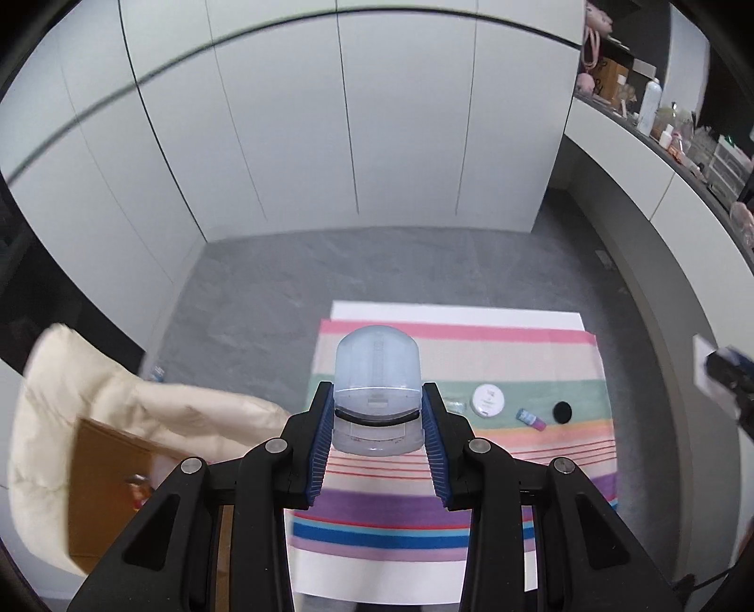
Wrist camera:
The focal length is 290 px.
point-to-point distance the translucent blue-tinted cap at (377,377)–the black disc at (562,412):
48.8 cm
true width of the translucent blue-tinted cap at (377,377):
3.7 cm
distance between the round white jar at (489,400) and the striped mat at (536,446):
12.6 cm
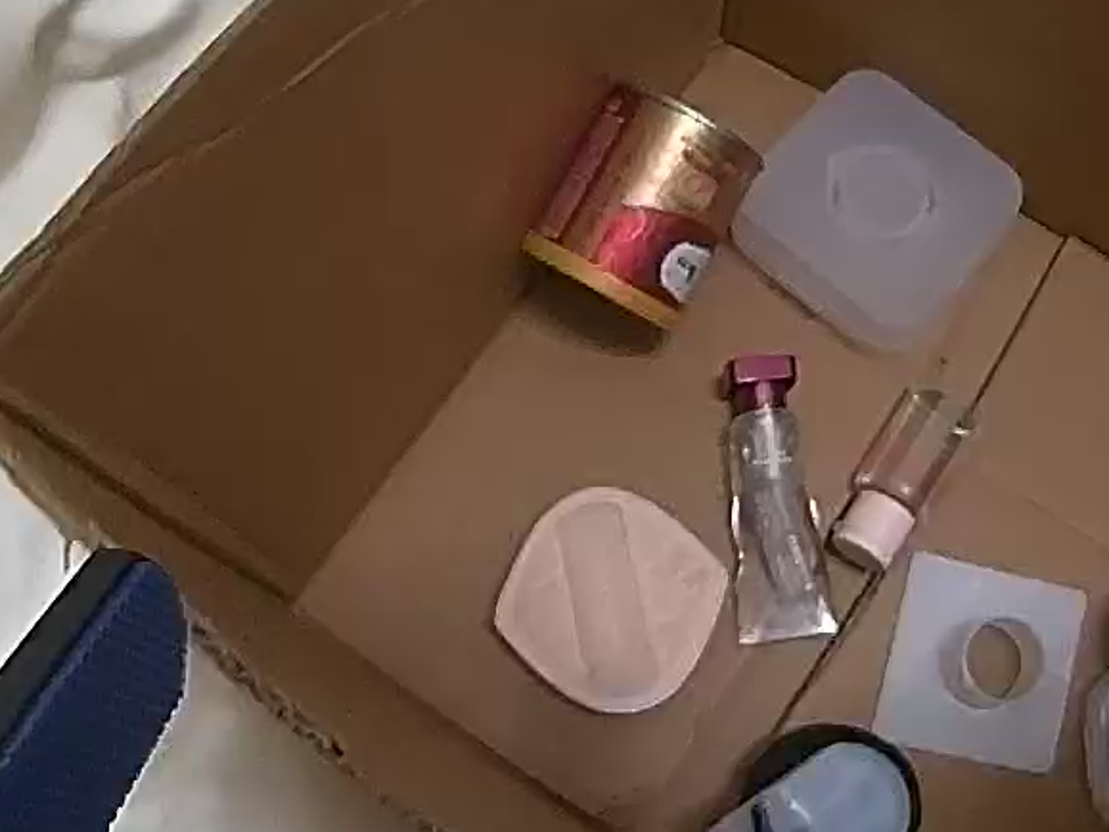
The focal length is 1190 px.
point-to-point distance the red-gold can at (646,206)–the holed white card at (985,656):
18.5 cm
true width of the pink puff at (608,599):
6.8 cm
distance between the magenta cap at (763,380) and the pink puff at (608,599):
8.7 cm
